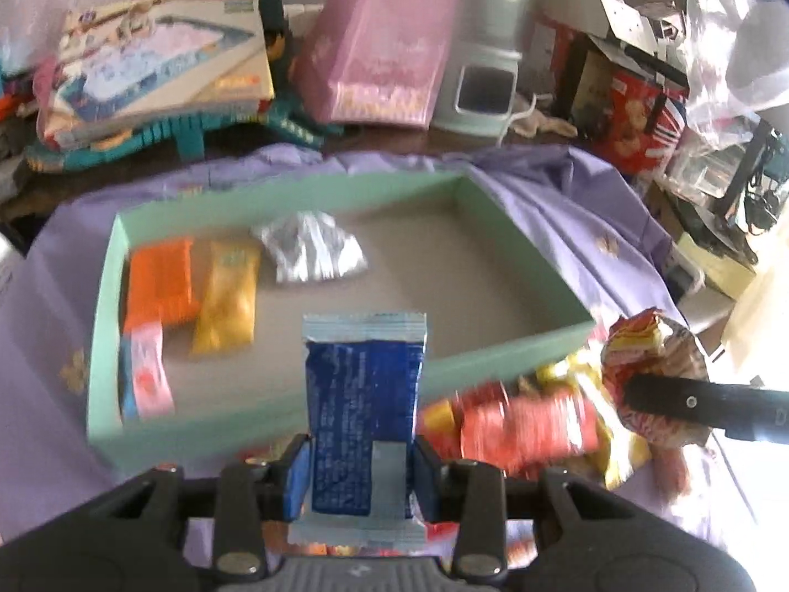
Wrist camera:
**Question:** If this photo were flipped horizontally, left to right, would the blue snack packet at (365, 411) be on the left or right side of the orange packet at (161, 286)?
**Answer:** left

**Question:** In the camera view, does sliding the orange packet at (161, 286) toward the blue snack packet at (365, 411) mean moving it right or left?
**Answer:** right

**Question:** If this photo were converted to a disparity image with closer points shown lighter, which would be darker, the yellow packet at (227, 300) or the blue snack packet at (365, 411)?
**Answer:** the yellow packet

**Question:** If I put my fingers on the right side of the pink packet at (150, 375), from the camera's view, are they between the pink packet at (150, 375) and the silver packet at (313, 248)?
**Answer:** yes

